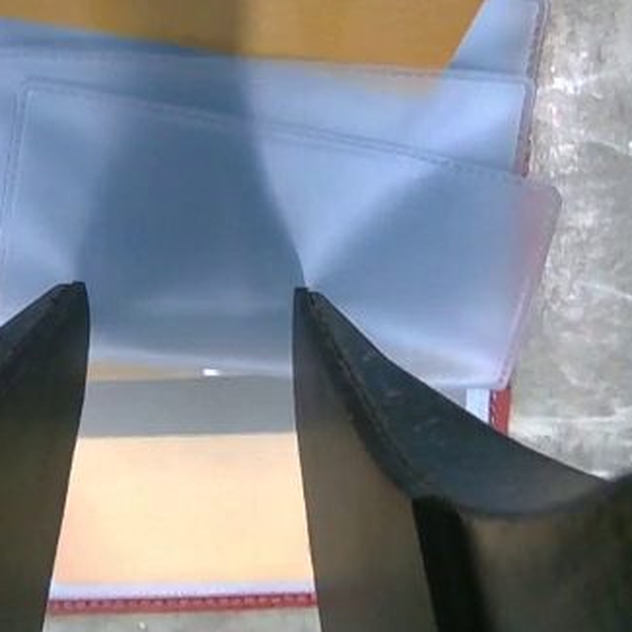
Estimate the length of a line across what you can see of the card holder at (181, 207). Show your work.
Real span ≈ 10.0 cm
Edge pixels: (1, 209), (530, 300)
Span in the image = √((530 - 1)² + (300 - 209)²) = 537 px
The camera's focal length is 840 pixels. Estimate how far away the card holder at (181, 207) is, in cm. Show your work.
Distance from the camera = focal length × real span / span in the image = 840 × 10.0 / 537 = 15.6 cm
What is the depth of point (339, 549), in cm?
9.8
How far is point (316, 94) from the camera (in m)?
0.144
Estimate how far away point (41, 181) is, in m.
0.150
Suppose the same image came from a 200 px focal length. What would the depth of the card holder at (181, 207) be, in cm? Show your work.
Distance from the camera = focal length × real span / span in the image = 200 × 10.0 / 537 = 3.7 cm
